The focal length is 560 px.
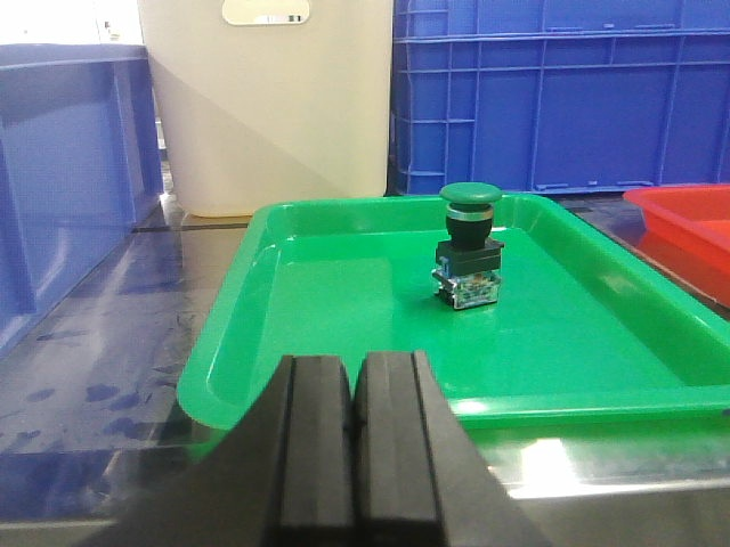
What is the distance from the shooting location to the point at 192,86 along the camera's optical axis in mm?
517

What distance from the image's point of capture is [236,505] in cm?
6.3

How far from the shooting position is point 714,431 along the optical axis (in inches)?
8.89

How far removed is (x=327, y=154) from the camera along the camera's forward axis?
54.9 centimetres

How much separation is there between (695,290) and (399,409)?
0.371 m

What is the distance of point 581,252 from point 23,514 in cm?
35.4

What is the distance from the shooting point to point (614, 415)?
220 millimetres

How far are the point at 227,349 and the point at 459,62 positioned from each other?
39.9 centimetres

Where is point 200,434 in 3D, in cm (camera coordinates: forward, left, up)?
(24.3, 6.4, -7.9)

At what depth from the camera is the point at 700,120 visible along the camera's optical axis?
58.6cm

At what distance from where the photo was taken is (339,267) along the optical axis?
1.427 feet

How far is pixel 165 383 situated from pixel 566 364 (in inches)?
8.07

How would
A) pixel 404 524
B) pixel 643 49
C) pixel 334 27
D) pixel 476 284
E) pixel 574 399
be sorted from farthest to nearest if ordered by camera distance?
pixel 643 49, pixel 334 27, pixel 476 284, pixel 574 399, pixel 404 524

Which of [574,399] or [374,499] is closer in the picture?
[374,499]

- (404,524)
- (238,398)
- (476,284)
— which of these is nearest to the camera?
(404,524)

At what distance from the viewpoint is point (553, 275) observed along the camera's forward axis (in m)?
0.407

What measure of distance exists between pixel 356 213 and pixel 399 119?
0.147m

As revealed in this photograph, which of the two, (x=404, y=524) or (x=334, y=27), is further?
(x=334, y=27)

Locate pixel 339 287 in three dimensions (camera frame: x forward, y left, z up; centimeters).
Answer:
(40.1, 0.8, -2.7)

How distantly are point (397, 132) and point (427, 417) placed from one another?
543 millimetres

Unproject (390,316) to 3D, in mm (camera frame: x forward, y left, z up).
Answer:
(356, -25, -42)

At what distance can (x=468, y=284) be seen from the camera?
0.353 metres

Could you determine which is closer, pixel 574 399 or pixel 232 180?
pixel 574 399
